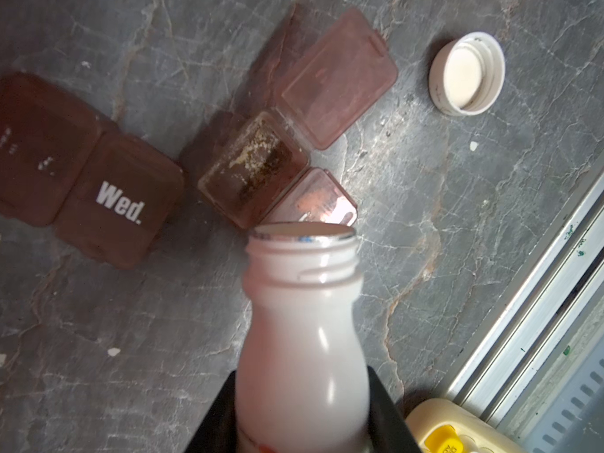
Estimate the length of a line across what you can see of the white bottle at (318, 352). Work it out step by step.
Real size ≈ 2.9 cm
Edge pixels: (241, 352), (362, 352)
Apparent size = 362 − 241 = 121 px
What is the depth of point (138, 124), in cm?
11.7
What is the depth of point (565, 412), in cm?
22.0
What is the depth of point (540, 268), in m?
0.186
